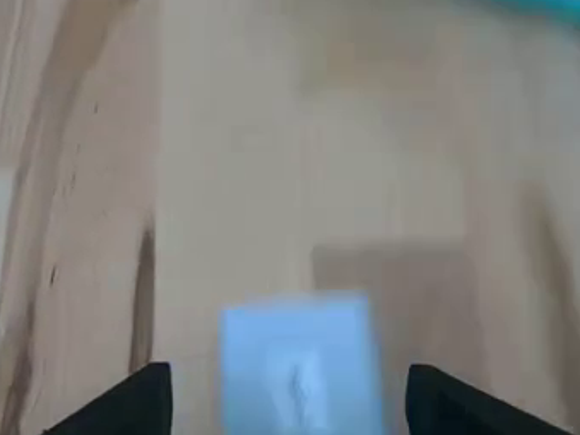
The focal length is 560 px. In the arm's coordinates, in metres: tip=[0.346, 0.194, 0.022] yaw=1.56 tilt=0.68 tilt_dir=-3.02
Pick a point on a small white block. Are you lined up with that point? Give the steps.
Small white block: at (300, 405)
Going straight down, the gripper lands at: (296, 401)
Error right in the image ≈ 0.001 m
Error up in the image ≈ -0.001 m
Image right, in the arm's axes = (cos(yaw), sin(yaw)) = (cos(1.56), sin(1.56)) = (0.011, 1.000)
Image up, in the arm's axes = (-sin(yaw), cos(yaw)) = (-1.000, 0.011)
Move = error right · image right + error up · image up = 0.001 · (0.011, 1.000) + (-0.001) · (-1.000, 0.011) = (0.001, 0.001) m
New position = tip + move = (0.346, 0.194) + (0.001, 0.001) = (0.347, 0.195) m
Distance to move = √(0.001² + 0.001²) = 0.001 m
Lined up (within 0.02 m)? 0.001 < 0.02, so yes
